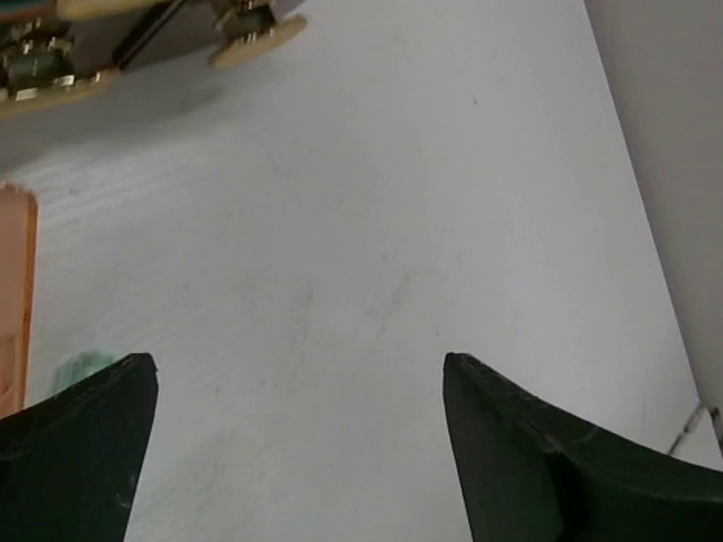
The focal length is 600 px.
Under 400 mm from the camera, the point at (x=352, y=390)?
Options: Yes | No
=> Yes
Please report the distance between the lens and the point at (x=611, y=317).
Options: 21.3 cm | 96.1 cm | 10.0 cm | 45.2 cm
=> 45.2 cm
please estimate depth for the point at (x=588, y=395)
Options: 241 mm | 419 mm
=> 419 mm
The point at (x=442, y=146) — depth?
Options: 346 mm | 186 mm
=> 346 mm
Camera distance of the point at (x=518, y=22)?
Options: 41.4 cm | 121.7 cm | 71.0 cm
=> 41.4 cm
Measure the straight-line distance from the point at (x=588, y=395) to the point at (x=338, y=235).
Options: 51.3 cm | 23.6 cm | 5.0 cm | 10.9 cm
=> 23.6 cm
